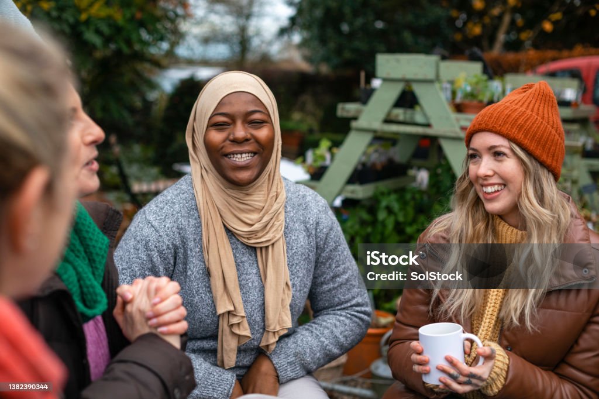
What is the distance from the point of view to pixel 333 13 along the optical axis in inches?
460

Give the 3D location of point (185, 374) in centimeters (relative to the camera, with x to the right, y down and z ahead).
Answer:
(-27, 42, 146)

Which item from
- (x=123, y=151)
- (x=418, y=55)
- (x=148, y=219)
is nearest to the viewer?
(x=148, y=219)

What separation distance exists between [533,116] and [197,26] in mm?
17111

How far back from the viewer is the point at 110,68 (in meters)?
7.14

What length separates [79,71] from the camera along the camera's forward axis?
6.61 m

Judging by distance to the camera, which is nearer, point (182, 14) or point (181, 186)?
point (181, 186)

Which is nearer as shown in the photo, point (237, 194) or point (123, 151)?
point (237, 194)

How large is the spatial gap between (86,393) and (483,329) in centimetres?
136

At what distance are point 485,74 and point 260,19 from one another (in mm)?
13448

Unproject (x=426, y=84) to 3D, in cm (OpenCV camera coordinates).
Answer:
(76, -69, 364)

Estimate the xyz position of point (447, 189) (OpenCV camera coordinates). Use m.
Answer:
(0.97, -0.07, 3.97)

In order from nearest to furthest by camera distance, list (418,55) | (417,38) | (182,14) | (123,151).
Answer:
(418,55), (182,14), (123,151), (417,38)

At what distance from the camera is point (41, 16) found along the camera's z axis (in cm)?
586

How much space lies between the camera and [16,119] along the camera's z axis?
0.85 meters

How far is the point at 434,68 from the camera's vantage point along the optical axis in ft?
11.8

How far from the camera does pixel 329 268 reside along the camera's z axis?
242 centimetres

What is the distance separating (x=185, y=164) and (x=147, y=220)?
584 cm

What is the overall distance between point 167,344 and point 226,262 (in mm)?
759

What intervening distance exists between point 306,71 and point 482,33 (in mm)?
4362

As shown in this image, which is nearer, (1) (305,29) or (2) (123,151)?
(2) (123,151)

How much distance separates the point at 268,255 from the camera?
2.29 meters

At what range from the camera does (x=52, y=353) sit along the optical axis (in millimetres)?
1350
